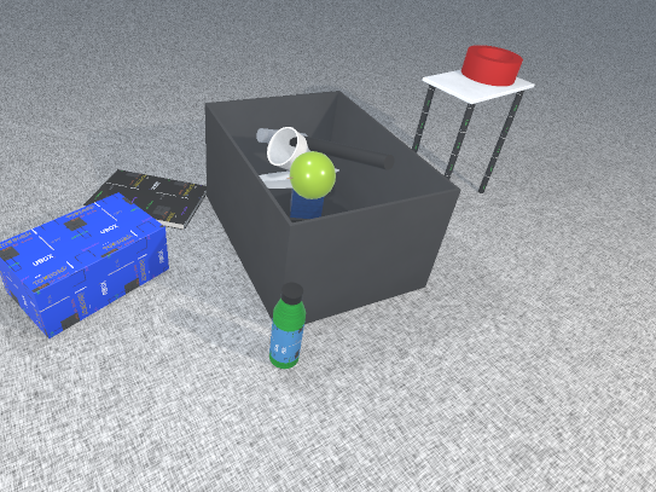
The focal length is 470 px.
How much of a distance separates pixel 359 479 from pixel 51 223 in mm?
603

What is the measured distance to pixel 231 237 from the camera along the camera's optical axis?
910 millimetres

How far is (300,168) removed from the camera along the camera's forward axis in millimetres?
756

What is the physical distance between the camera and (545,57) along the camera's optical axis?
220.0 cm

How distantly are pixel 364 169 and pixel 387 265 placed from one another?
0.889 feet

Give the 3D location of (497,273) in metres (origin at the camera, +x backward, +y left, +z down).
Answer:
(-0.962, -0.333, 0.054)

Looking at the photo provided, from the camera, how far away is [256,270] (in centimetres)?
80.6

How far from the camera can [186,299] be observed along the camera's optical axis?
2.613 ft

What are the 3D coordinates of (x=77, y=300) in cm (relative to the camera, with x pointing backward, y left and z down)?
(-70.5, 38.0, 8.3)

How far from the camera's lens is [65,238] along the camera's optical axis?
0.724 metres

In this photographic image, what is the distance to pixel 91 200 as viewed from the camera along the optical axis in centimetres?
93.8

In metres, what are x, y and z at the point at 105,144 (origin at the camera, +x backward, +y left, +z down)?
(-1.131, 0.551, -0.251)

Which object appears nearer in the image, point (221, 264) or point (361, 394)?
point (361, 394)

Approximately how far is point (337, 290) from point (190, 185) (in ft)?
1.485

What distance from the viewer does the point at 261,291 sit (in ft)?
2.648

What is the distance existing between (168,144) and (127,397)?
0.710m

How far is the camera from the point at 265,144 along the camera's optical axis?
1004 millimetres

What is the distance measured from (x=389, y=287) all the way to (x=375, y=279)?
0.048 metres

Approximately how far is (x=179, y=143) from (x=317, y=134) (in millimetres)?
379
